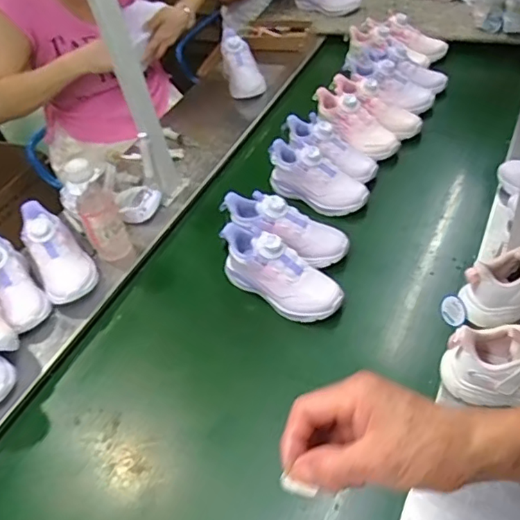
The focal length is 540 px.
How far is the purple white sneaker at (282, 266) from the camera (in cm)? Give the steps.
Opposite edges: (219, 233), (339, 309)
Actual span across the line of sight ≈ 22.9 cm
Apparent span = sqrt((339 - 219)^2 + (309 - 233)^2) = 142 px
Distance = focal length * actual span / apparent span = 540 * 22.9 / 142 = 87.1 cm
